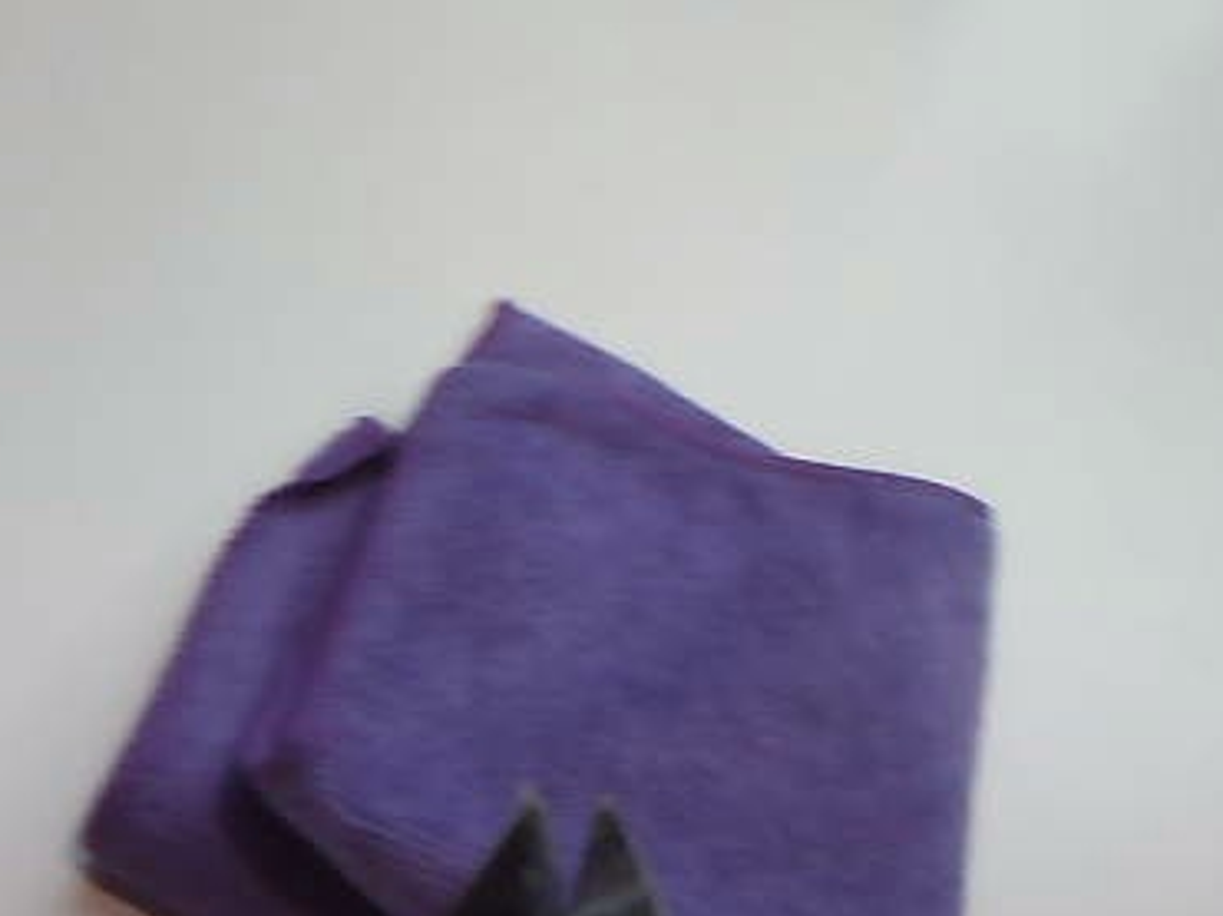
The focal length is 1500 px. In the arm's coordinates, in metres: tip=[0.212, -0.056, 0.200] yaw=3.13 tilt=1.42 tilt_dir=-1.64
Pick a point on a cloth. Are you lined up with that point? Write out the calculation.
Cloth: pixel (619, 672)
Where the gripper would land if lowered vertically: below the picture
Offset right in the picture: about 0.049 m
Offset up in the picture: about 0.140 m
Picture right, in the arm's axes = (cos(yaw), sin(yaw)) = (cos(3.13), sin(3.13)) = (-1.000, 0.012)
Picture up, in the arm's axes = (-sin(yaw), cos(yaw)) = (-0.012, -1.000)
Move = offset right * picture right + offset up * picture up = 0.049 * (-1.000, 0.012) + 0.140 * (-0.012, -1.000) = (-0.051, -0.139) m
Goal = tip + move = (0.212, -0.056) + (-0.051, -0.139) = (0.161, -0.195) m
Length of the move = sqrt((-0.051)^2 + (-0.139)^2) = 0.148 m
Lined up (within 0.02 m)? 0.148 >= 0.02, so no
